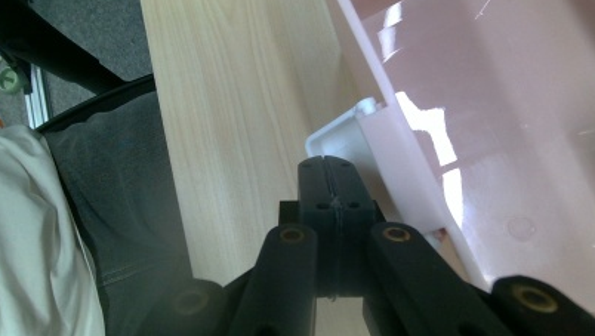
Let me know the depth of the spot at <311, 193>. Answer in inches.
3.6 in.
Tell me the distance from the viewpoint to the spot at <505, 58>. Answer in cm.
18.8 cm.
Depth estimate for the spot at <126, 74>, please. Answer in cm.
100.9 cm.
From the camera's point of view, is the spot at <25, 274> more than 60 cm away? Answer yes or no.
No.
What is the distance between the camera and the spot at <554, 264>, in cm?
17.8 cm.
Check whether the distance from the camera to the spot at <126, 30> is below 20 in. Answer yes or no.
No.
